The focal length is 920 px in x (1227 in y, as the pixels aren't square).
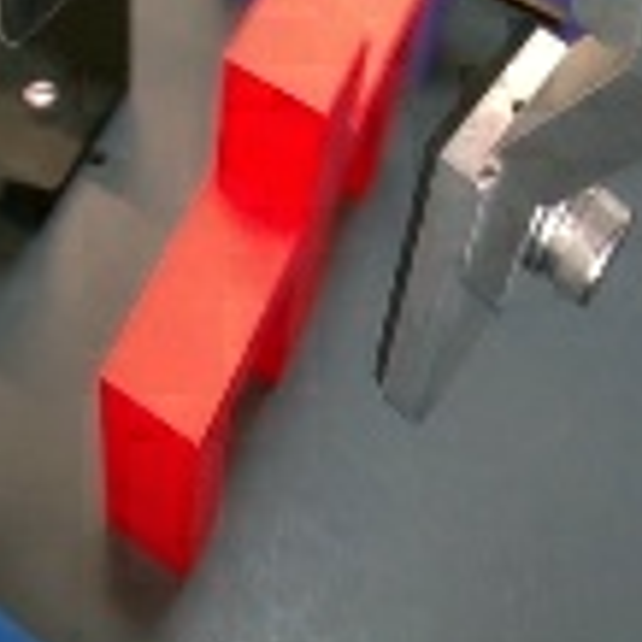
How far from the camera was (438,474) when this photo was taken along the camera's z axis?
31.6 centimetres

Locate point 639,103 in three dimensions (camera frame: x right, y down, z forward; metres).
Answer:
(0.036, -0.019, 0.113)

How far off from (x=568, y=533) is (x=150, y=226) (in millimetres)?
165

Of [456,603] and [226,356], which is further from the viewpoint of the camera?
[456,603]

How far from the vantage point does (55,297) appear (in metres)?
0.320

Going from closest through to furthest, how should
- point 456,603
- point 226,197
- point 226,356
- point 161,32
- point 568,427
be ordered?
point 226,356
point 226,197
point 456,603
point 568,427
point 161,32

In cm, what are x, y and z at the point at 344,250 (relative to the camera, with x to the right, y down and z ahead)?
(0.8, -2.0, 35.1)

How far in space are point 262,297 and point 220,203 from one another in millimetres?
27

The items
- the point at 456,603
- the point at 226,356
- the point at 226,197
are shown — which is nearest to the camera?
the point at 226,356

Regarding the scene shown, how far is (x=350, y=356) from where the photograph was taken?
1.084ft

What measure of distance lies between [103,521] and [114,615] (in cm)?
2.4

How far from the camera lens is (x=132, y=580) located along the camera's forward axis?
280mm

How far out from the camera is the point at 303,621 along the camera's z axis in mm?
285

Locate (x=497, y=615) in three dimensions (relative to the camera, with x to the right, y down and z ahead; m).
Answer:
(0.054, 0.069, 0.297)

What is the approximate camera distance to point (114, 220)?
0.339 metres

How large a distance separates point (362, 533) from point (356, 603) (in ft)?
0.060

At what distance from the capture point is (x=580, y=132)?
118mm

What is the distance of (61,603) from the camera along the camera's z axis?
0.273 m

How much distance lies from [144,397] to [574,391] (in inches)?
6.69

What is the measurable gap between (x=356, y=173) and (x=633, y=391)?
113 millimetres

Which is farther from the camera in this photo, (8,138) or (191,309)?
(8,138)

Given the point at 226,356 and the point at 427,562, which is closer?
the point at 226,356

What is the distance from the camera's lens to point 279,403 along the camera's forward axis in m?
0.317
